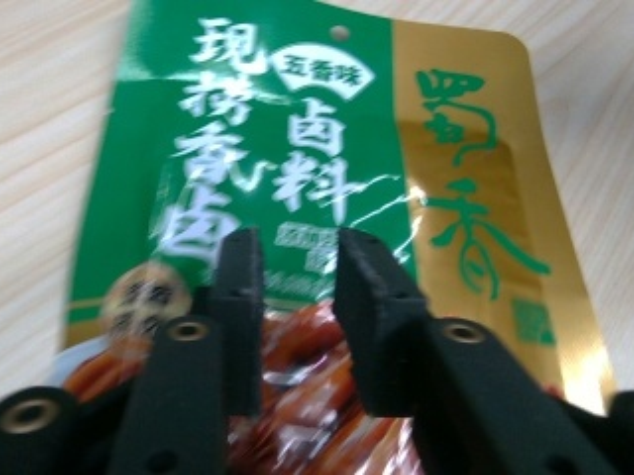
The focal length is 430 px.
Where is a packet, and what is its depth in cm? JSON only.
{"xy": [312, 117], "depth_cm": 15.8}
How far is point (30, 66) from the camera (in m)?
0.17
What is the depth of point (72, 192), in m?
0.14
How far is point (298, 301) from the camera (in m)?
0.11
